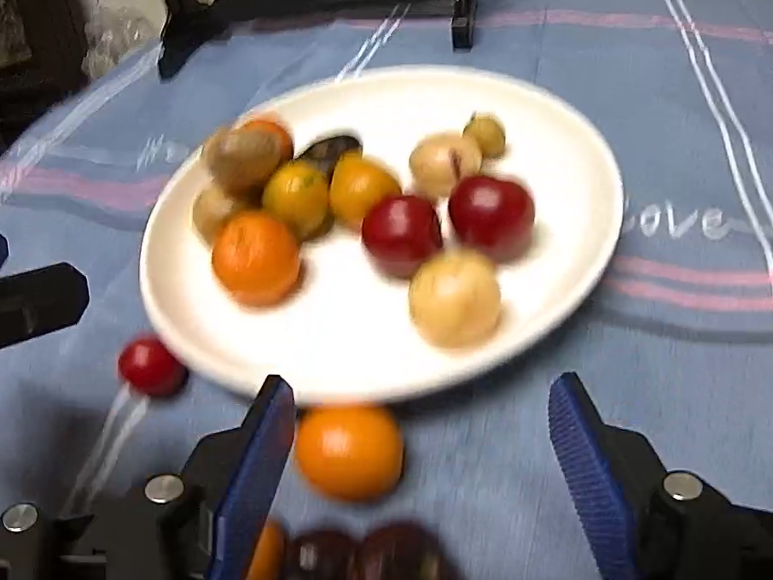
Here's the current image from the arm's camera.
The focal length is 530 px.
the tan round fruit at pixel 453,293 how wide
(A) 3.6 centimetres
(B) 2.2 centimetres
A
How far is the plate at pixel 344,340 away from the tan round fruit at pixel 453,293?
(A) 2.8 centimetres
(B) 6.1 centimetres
B
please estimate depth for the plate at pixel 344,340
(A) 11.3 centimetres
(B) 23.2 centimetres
B
